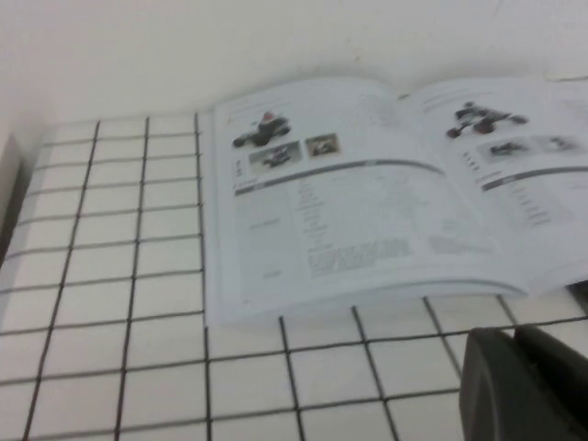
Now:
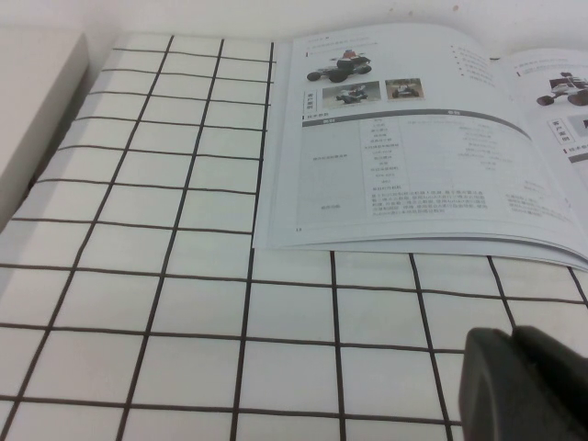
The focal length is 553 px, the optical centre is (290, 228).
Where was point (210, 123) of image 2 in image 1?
[148, 206]
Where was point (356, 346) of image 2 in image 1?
[315, 408]
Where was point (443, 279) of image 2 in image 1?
[384, 326]
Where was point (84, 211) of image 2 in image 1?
[40, 318]
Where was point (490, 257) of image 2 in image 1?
[424, 298]
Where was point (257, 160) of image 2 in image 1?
[198, 236]
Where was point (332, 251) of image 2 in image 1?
[280, 316]
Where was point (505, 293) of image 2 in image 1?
[442, 330]
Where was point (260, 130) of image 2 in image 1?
[196, 206]
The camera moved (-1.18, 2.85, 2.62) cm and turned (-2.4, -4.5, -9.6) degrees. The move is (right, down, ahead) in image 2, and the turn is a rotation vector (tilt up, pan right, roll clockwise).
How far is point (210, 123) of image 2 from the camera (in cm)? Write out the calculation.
In image 1: (148, 206)
Lens distortion: small
With the camera's turn undone = (148, 206) rotated by (2.4, 4.5, 9.6) degrees = (200, 164)
Disparity in y = 164 - 123 = 41 px
Pixels from centre = 164 - 228 = -64 px
Depth = (focal length × move down - pixels from centre × move ahead) / disparity = (553 × 2.85 - (-64) × 2.62) / 41 = (1576.05 - (-167.68)) / 41 = 1743.73 / 41 = 42.5 cm
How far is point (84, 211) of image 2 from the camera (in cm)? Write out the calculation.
In image 1: (40, 318)
Lens distortion: small
With the camera's turn undone = (40, 318) rotated by (2.4, 4.5, 9.6) degrees = (82, 254)
Disparity in y = 254 - 211 = 43 px
Pixels from centre = 254 - 228 = 26 px
Depth = (focal length × move down - pixels from centre × move ahead) / disparity = (553 × 2.85 - 26 × 2.62) / 43 = (1576.05 - 68.12) / 43 = 1507.93 / 43 = 35.1 cm
